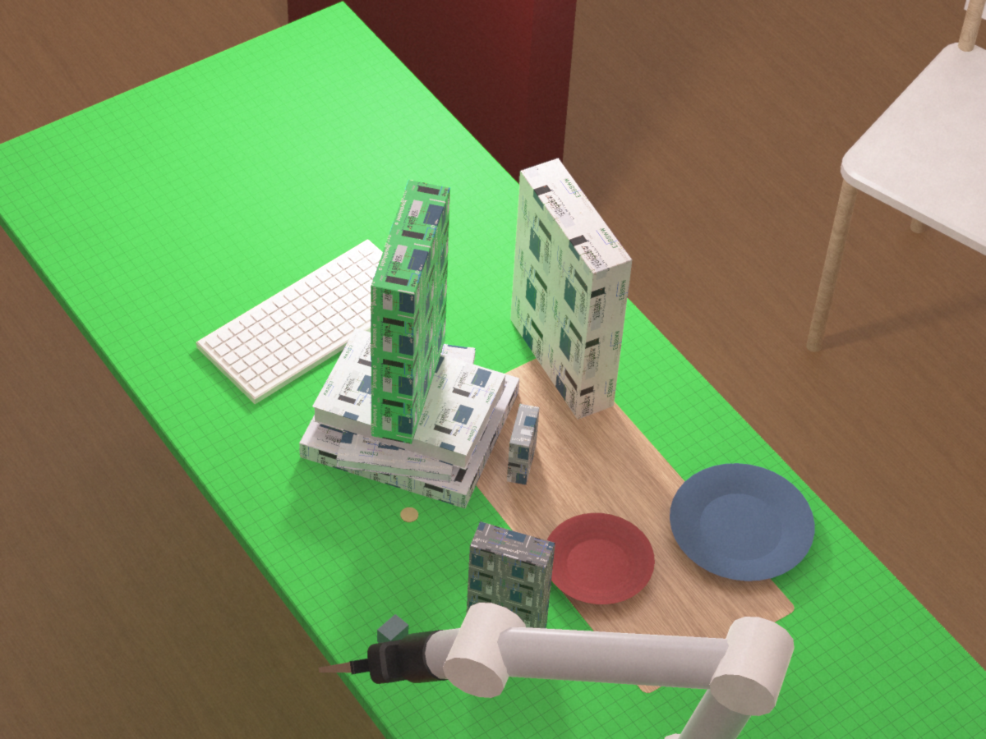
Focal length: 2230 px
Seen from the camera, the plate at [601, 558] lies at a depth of 2.83 m.
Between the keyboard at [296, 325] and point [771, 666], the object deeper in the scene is the keyboard at [296, 325].
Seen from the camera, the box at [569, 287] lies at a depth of 2.85 m.
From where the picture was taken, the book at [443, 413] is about 2.88 m away.
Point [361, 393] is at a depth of 2.89 m.
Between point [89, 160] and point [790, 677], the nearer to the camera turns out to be point [790, 677].
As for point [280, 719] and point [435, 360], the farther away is point [280, 719].
